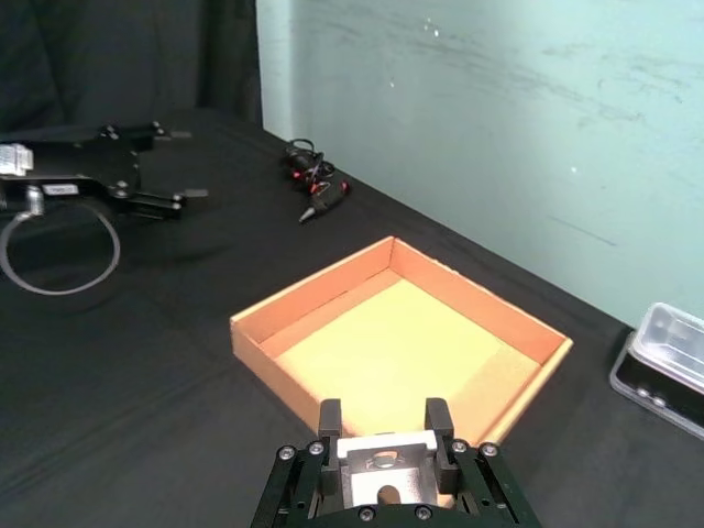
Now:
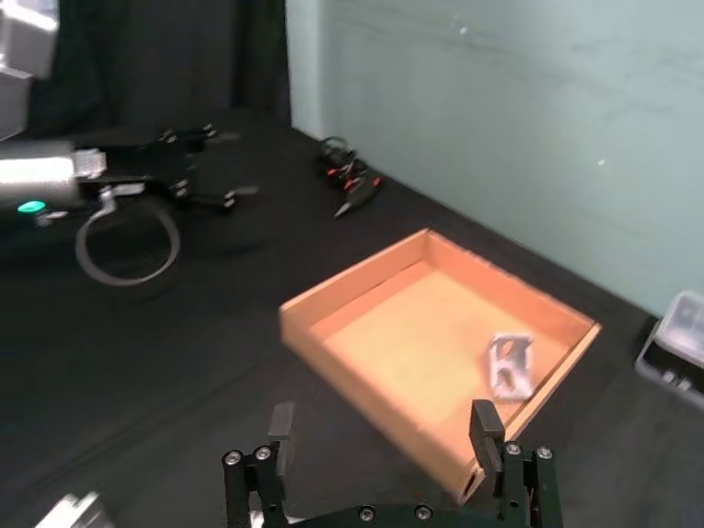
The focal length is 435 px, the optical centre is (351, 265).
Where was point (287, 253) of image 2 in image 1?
[245, 260]
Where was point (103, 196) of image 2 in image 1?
[30, 196]
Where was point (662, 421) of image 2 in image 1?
[637, 441]
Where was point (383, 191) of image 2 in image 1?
[351, 196]
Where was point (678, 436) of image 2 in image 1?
[653, 456]
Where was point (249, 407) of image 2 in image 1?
[188, 433]
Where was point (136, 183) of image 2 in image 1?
[69, 182]
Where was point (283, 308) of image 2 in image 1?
[234, 320]
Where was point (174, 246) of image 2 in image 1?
[115, 253]
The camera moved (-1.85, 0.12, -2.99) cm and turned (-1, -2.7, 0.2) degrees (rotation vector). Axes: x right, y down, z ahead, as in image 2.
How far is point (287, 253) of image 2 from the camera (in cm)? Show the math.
In image 1: (245, 260)
Lens distortion: small
With the camera's turn undone = (245, 260) rotated by (1, 2.7, -0.2) degrees = (266, 253)
Shift in x = 266 − 287 = -21 px
Pixels from centre = 266 − 351 = -85 px
Depth = (focal length × move right − pixels from centre × move ahead) / shift = (435 × (-1.85) − (-85) × (-2.99)) / (-21) = (-804.75 − 254.15) / (-21) = -1058.9 / (-21) = 50.4 cm
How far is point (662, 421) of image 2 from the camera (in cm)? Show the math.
In image 1: (637, 441)
Lens distortion: small
With the camera's turn undone = (637, 441) rotated by (1, 2.7, -0.2) degrees = (666, 437)
Shift in y = 437 − 421 = 16 px
Pixels from centre = 437 − 265 = 172 px
Depth = (focal length × move down − pixels from centre × move ahead) / shift = (435 × 0.12 − 172 × (-2.99)) / 16 = (52.2 − (-514.28)) / 16 = 566.48 / 16 = 35.4 cm
